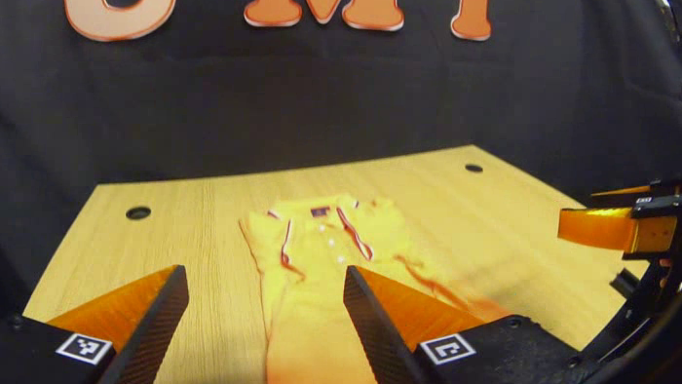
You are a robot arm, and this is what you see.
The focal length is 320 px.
what depth is the orange polo shirt @ 323,326 at
Tell me briefly.
Somewhere near 382mm.
I want to know how far the wooden table @ 187,239 is from the camera. Tell me briefly.
Looks like 525mm.
What's the distance from my viewpoint to pixel 78,90? Tell me briefly.
About 471mm.
Give the depth of pixel 321,45 relative to the camera. Tell me briefly.
It's 627mm away.
I want to know how far pixel 175,52 is from the camera. Tell me briefly.
It's 521mm away.
In terms of depth, which comes first from the camera: pixel 312,336 or pixel 498,260? Tell me briefly.
Pixel 312,336.
depth from camera for pixel 187,141
Tell me briefly.
Roughly 654mm.
Using depth, how far is the wooden table @ 187,239 from the orange polo shirt @ 323,326? Tell me briefly.
About 316mm, straight-line.
